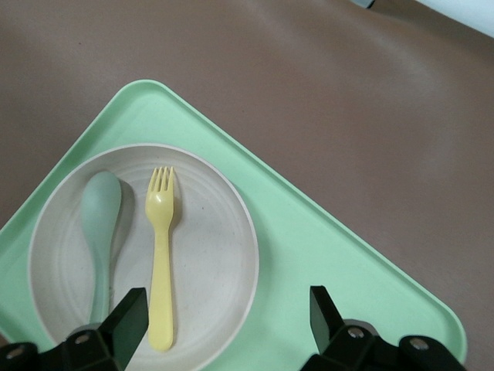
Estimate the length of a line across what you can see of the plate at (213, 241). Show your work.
Physical size: about 19.6 cm
Opposite edges: (28, 257), (258, 257)
Apparent size = 258 - 28 = 230 px
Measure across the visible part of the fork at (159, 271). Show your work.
Physical size: about 15.7 cm
Opposite edges: (159, 167), (159, 349)
Apparent size = 349 - 167 = 182 px
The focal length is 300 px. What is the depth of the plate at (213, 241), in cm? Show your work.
Depth = focal length * physical size / apparent size = 300 * 19.6 / 230 = 25.6 cm
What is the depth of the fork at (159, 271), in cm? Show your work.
Depth = focal length * physical size / apparent size = 300 * 15.7 / 182 = 25.9 cm
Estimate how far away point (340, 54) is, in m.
0.287
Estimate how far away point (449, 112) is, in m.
0.273
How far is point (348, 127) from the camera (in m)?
0.277
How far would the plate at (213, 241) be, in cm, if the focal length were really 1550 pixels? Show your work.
Depth = focal length * physical size / apparent size = 1550 * 19.6 / 230 = 132.1 cm
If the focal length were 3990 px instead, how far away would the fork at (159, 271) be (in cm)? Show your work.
Depth = focal length * physical size / apparent size = 3990 * 15.7 / 182 = 344.2 cm
